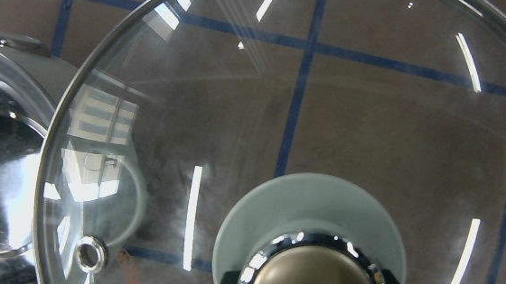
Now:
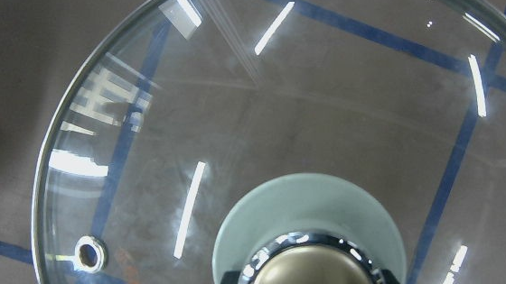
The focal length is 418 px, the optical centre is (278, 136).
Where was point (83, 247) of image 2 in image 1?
moved
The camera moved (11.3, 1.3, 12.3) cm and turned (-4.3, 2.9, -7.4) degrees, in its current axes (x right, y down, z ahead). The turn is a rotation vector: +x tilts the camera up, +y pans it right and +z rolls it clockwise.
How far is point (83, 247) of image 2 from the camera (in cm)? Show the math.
Same point in image 1: it moved, so can't triangulate
Depth by eye ≈ 20.2 cm
